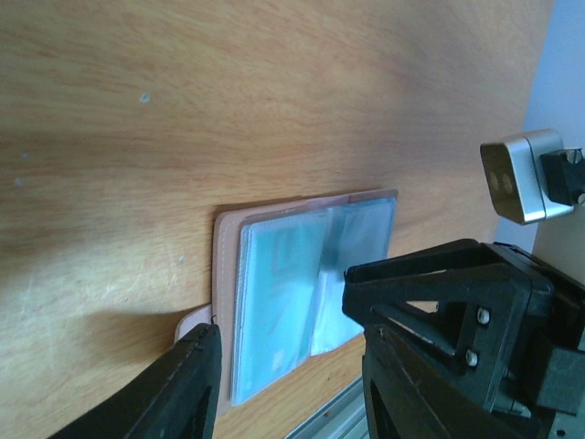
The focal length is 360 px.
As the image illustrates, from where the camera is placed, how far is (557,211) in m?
0.160

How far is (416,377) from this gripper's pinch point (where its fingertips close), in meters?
0.038

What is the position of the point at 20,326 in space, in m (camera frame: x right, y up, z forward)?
(-0.079, -0.032, 0.104)

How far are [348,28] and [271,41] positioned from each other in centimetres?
5.9

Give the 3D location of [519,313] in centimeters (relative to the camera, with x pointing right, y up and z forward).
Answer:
(9.5, -4.0, 14.6)

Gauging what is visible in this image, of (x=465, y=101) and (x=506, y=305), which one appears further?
(x=465, y=101)

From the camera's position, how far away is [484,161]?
0.198 meters

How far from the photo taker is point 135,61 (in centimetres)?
11.1

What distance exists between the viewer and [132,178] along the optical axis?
0.119 m

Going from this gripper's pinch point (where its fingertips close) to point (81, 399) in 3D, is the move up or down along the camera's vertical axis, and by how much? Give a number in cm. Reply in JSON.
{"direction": "down", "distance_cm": 2.9}

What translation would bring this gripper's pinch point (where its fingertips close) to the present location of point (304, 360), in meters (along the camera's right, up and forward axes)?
(0.009, -0.055, 0.126)

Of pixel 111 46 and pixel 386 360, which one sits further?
pixel 111 46

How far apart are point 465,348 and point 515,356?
0.020 meters

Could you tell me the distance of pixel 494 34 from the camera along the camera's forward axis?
37.2cm

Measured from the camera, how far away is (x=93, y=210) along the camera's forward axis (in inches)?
4.39

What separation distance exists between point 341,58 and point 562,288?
0.151 m

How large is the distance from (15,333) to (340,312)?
17.4 cm

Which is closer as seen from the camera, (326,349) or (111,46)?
(111,46)

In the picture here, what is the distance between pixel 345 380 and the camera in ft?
0.943

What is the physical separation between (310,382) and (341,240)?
4.13 inches

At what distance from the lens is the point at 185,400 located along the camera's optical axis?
0.072 metres

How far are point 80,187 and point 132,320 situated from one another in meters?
0.053

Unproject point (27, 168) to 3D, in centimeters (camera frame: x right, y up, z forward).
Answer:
(-7.1, 1.3, 9.6)

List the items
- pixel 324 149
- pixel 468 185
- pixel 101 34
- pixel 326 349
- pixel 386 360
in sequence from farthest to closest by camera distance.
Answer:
pixel 468 185 → pixel 326 349 → pixel 324 149 → pixel 101 34 → pixel 386 360

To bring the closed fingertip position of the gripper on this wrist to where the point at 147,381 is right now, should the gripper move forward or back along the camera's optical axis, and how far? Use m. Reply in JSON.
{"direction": "back", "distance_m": 0.032}

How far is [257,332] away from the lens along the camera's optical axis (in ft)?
0.572

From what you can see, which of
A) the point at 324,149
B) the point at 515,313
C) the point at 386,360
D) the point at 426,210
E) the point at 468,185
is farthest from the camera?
the point at 468,185
